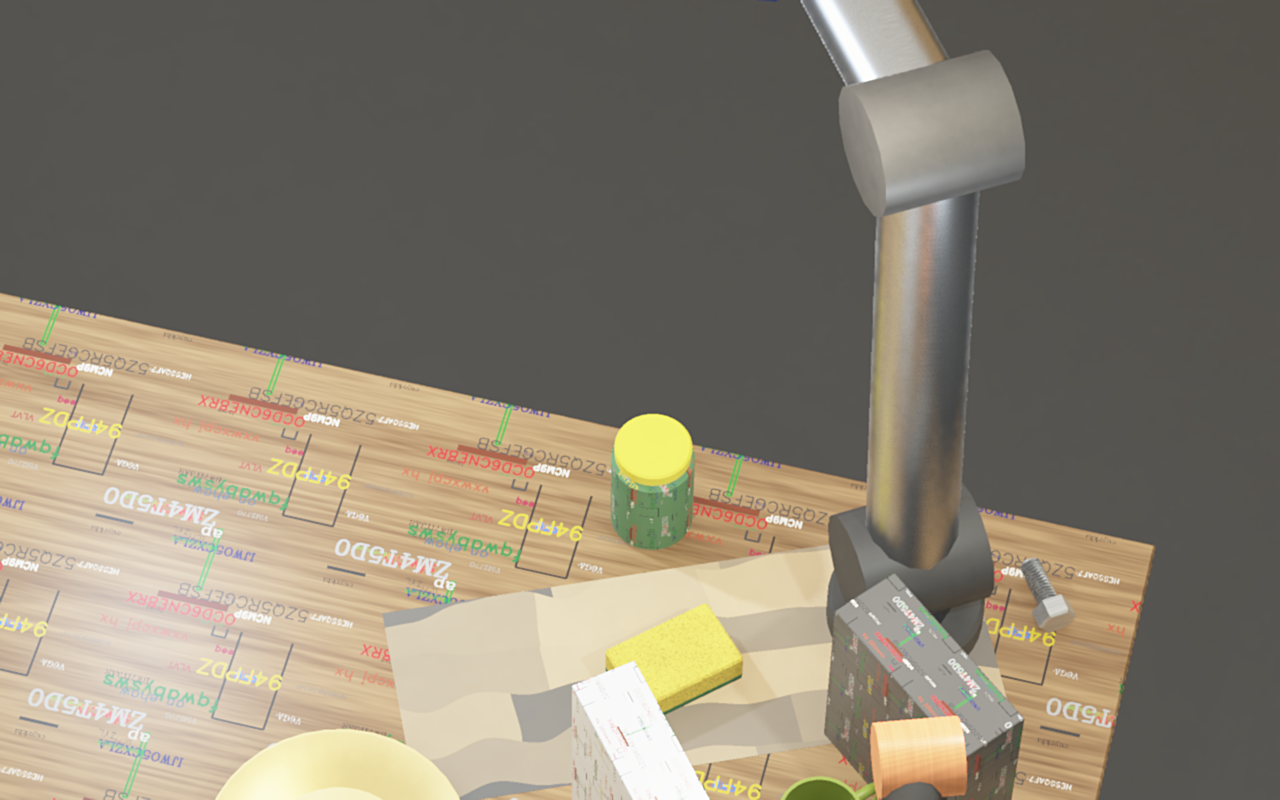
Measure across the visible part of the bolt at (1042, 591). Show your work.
Real size ≈ 7.1 cm
Endpoints: (1027, 560), (1061, 628)
Size in the image = sqrt((1061 - 1027)^2 + (628 - 560)^2) = 76 px
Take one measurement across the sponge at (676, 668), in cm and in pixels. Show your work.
Real size ≈ 7.5 cm
Endpoints: (656, 626), (692, 701)
Size in the image = sqrt((692 - 656)^2 + (701 - 626)^2) = 83 px
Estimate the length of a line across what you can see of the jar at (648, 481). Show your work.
Real size ≈ 7.4 cm
Endpoints: (611, 481), (693, 482)
Size in the image = sqrt((693 - 611)^2 + (482 - 481)^2) = 82 px
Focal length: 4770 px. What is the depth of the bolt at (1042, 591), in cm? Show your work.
Depth = focal length * real size / size in the image = 4770 * 7.1 / 76 = 445.6 cm
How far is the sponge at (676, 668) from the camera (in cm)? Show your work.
Depth = focal length * real size / size in the image = 4770 * 7.5 / 83 = 431.0 cm
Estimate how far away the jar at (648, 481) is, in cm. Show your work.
Depth = focal length * real size / size in the image = 4770 * 7.4 / 82 = 430.5 cm
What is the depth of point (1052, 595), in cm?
427.6
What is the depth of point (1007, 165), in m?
3.739
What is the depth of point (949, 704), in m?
3.995
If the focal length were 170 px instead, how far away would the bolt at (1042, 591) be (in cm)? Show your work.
Depth = focal length * real size / size in the image = 170 * 7.1 / 76 = 15.9 cm
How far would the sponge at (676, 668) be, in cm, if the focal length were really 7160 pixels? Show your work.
Depth = focal length * real size / size in the image = 7160 * 7.5 / 83 = 647.0 cm
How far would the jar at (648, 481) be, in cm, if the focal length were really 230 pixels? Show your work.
Depth = focal length * real size / size in the image = 230 * 7.4 / 82 = 20.8 cm
